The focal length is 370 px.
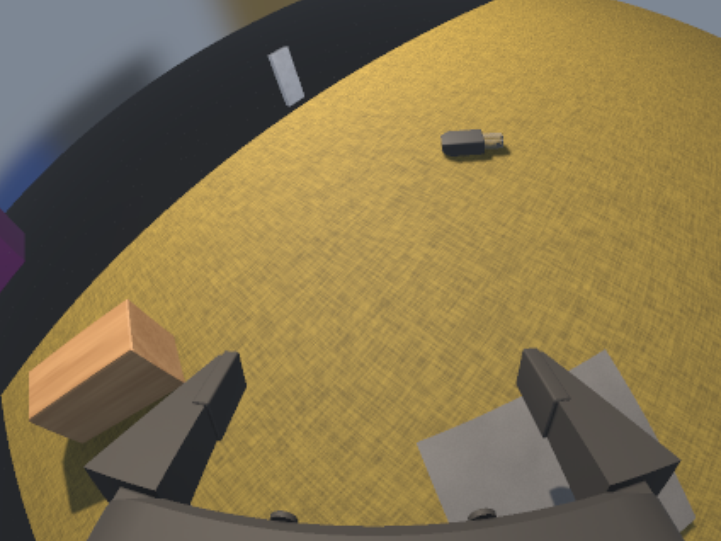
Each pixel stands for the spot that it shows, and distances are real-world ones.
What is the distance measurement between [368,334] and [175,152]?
2.36 metres

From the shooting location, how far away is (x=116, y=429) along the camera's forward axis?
0.617 ft

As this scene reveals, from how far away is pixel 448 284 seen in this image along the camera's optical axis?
199mm

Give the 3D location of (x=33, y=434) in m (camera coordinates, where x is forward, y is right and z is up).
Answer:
(0.195, -0.269, -0.136)

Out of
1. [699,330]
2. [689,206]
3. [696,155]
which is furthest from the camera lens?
[696,155]

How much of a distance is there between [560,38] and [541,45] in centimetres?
4.6

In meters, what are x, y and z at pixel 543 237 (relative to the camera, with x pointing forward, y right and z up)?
(0.202, 0.110, 0.019)

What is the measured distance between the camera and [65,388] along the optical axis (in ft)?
0.51

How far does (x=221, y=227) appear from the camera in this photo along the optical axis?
10.65 inches

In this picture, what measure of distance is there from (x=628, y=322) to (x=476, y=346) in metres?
0.09

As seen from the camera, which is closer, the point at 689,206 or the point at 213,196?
the point at 689,206

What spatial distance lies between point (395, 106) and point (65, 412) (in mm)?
354

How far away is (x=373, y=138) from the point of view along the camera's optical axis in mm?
293

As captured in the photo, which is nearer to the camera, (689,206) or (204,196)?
(689,206)

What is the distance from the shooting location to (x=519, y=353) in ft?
0.55

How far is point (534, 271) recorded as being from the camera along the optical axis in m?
0.19

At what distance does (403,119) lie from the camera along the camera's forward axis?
301 mm
